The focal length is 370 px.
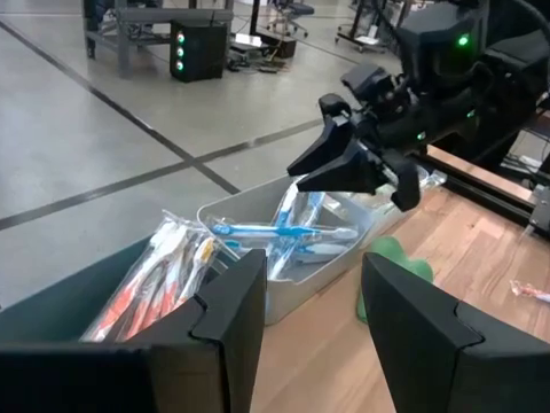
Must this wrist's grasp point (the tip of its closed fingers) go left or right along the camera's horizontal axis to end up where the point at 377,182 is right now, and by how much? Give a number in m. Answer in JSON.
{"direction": "right", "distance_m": 0.091}

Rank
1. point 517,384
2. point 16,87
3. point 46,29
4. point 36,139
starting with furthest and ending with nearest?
point 46,29 → point 16,87 → point 36,139 → point 517,384

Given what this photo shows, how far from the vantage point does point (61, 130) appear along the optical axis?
2427 mm

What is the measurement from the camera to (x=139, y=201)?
1.949m

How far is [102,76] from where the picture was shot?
3298mm

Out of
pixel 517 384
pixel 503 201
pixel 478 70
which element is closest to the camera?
pixel 517 384

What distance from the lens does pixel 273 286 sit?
355 mm

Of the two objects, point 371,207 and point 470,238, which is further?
point 470,238

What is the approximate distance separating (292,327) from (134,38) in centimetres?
362.7

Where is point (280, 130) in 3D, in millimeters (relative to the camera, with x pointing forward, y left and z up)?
(3025, -44, 618)

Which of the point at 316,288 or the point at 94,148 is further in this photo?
the point at 94,148

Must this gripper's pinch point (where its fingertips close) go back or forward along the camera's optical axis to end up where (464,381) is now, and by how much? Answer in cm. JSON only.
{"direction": "back", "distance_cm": 5.3}

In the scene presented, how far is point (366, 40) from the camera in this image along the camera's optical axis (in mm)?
5582

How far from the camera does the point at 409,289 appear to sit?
0.257 ft

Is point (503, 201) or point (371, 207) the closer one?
point (371, 207)

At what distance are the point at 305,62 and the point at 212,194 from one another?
3.406m

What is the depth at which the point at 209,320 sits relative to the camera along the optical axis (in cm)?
6.6

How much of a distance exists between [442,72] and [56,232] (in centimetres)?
174.7

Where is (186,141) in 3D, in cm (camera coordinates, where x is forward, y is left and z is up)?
(260.2, 61.7, 45.1)

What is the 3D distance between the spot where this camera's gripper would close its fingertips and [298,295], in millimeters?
312

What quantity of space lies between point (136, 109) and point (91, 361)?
3.126 metres

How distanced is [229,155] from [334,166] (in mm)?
2212

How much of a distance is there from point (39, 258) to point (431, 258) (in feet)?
5.052

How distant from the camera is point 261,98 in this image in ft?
11.602

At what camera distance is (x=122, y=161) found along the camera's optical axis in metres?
2.241

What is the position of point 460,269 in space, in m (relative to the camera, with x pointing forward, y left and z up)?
(0.547, -0.277, -0.093)

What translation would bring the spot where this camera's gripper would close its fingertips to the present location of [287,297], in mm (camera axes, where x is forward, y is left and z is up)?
(276, -1, -75)
